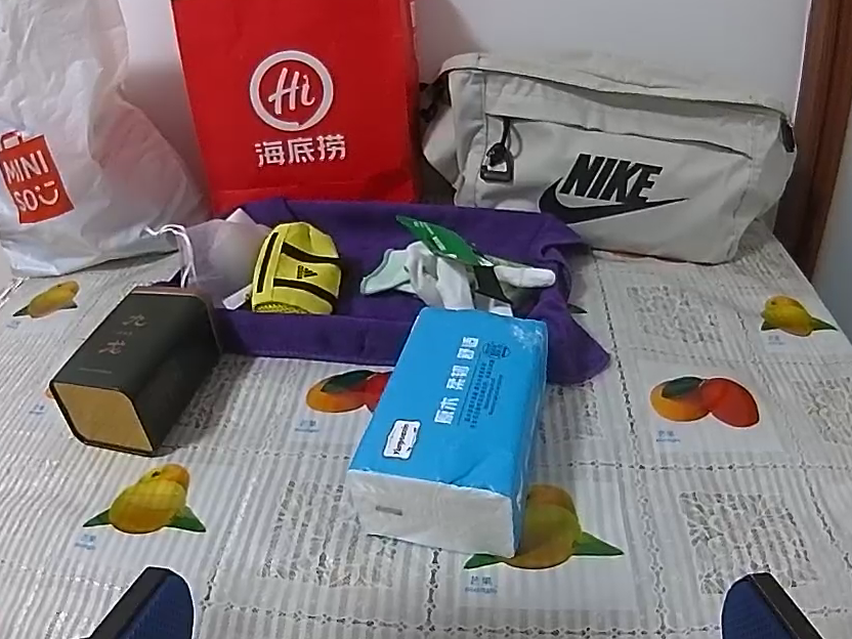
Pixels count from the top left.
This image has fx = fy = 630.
Q: Suppose a detector swapped the horizontal pixel positions of the blue tissue pack near (x=442, y=458) and the yellow pouch near (x=294, y=278), with x growing rightward. Would the x-value it gives the blue tissue pack near (x=442, y=458) be too small or too large?
A: too small
Q: To tow the grey-white Nike bag near (x=652, y=162) closer to the centre of the photo, which side of it should the rope be tied to, left or right?
A: left
Q: Answer false or true: the yellow pouch near (x=294, y=278) would be the longer one if set beside the grey-white Nike bag near (x=652, y=162).
A: false
Q: Which side of the image centre is crowded by the grey-white Nike bag near (x=652, y=162), left or right?
A: right
